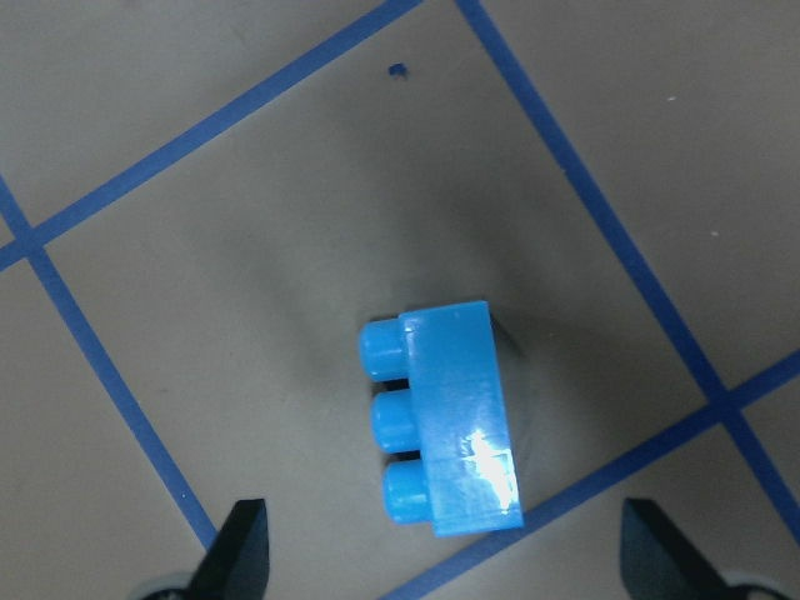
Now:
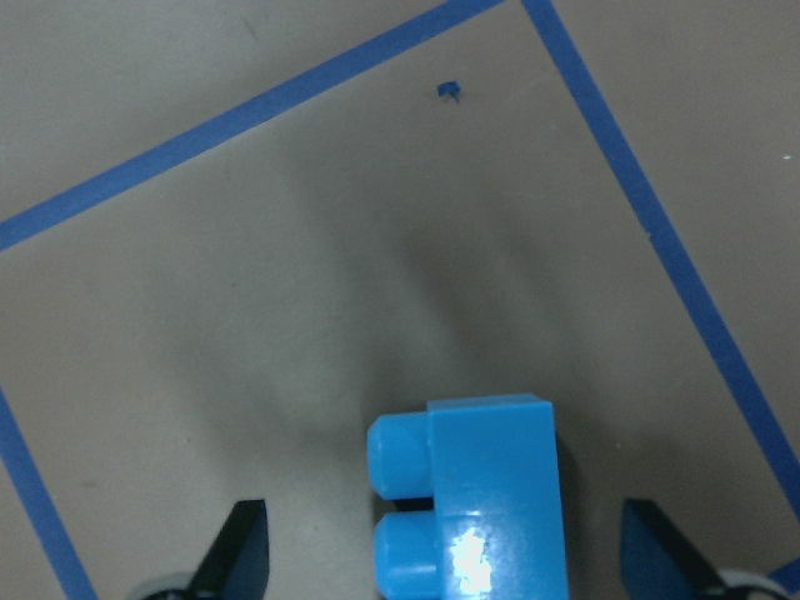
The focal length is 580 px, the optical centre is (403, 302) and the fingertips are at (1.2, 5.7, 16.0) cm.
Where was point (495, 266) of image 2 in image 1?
[446, 204]
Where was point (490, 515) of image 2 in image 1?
[450, 385]
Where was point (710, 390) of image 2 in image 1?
[620, 286]
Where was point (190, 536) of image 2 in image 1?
[240, 422]
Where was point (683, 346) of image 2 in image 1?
[596, 254]
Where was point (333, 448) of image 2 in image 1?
[337, 351]
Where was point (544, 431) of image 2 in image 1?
[484, 324]
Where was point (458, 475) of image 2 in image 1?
[425, 361]
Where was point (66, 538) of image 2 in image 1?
[153, 431]
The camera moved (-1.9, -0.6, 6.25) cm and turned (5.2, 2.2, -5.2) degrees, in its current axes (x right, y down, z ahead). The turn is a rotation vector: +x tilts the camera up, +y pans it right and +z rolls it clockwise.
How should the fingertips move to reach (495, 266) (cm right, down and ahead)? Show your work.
Match in image 1: (446, 204)
Lens distortion: small
Without the rotation = (446, 204) rotated by (-5.2, -2.2, 5.2) degrees = (430, 261)
Disparity in x = 430 - 495 = -65 px
Pixels from centre = 430 - 403 = 27 px
Depth = (focal length * move right - pixels from centre * move ahead) / disparity = (580 * (-1.9) - 27 * 6.25) / (-65) = (-1102 - 168.75) / (-65) = -1270.75 / (-65) = 19.6 cm
Right of the camera = (x - centre x) * depth / focal length = (495 - 403) * 19.6 / 580 = 3.1 cm
Down from the camera = (y - centre y) * depth / focal length = (266 - 302) * 19.6 / 580 = -1.2 cm
From the fingertips = (right, down, depth) - fingertips = (3.1, -1.2, 19.6) - (1.2, 5.7, 16.0) = (1.9, -6.9, 3.6) cm
Between the fingers? no
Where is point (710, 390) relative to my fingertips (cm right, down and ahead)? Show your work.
Match in image 1: (620, 286)
Lens distortion: small
Without the rotation = (620, 286) rotated by (-5.2, -2.2, 5.2) degrees = (594, 357)
Disparity in x = 594 - 710 = -116 px
Pixels from centre = 594 - 403 = 191 px
Depth = (focal length * move right - pixels from centre * move ahead) / disparity = (580 * (-1.9) - 191 * 6.25) / (-116) = (-1102 - 1193.75) / (-116) = -2295.75 / (-116) = 19.8 cm
Right of the camera = (x - centre x) * depth / focal length = (710 - 403) * 19.8 / 580 = 10.5 cm
Down from the camera = (y - centre y) * depth / focal length = (390 - 302) * 19.8 / 580 = 3.0 cm
From the fingertips = (right, down, depth) - fingertips = (10.5, 3.0, 19.8) - (1.2, 5.7, 16.0) = (9.3, -2.7, 3.8) cm
Between the fingers? no
